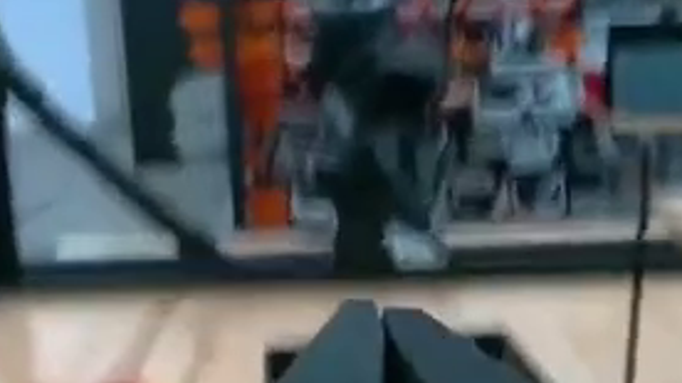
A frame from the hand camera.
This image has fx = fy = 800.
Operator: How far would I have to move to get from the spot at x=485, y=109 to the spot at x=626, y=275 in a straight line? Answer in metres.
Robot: 1.62
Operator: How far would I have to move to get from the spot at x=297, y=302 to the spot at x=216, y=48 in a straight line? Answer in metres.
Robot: 2.15
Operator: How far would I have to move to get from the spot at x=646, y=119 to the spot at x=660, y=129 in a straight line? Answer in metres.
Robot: 0.05
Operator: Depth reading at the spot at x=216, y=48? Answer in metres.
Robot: 2.76
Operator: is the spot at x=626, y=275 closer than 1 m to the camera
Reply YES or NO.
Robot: YES
